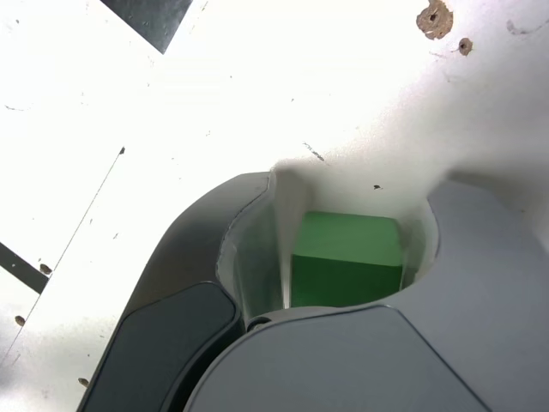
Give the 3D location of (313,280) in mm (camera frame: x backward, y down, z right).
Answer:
(-123, 27, 15)

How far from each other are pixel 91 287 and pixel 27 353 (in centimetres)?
10.9

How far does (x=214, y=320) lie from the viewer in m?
0.067

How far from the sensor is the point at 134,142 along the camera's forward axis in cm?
16.5

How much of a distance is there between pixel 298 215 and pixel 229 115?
0.055m

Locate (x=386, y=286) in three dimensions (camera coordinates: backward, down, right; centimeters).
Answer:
(-11.7, 2.8, 4.0)

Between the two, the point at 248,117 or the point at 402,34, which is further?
the point at 248,117

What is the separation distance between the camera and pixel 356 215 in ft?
0.500

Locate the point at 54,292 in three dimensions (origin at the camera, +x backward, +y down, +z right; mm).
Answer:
(-224, 58, -147)

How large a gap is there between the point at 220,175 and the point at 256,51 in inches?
2.25

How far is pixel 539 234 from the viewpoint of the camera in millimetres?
137

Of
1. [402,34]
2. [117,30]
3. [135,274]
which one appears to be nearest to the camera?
[402,34]

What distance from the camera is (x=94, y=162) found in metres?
0.175

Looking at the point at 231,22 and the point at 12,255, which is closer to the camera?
the point at 231,22

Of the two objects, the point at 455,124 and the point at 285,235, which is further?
the point at 285,235

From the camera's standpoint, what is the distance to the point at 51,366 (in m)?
0.260

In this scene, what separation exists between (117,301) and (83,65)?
0.140m

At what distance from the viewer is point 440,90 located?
4.95 inches

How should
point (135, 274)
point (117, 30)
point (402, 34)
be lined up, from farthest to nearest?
1. point (135, 274)
2. point (117, 30)
3. point (402, 34)

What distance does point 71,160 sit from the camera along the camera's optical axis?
17.8 centimetres

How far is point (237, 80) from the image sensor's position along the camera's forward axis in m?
0.142

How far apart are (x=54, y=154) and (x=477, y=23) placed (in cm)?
20.2
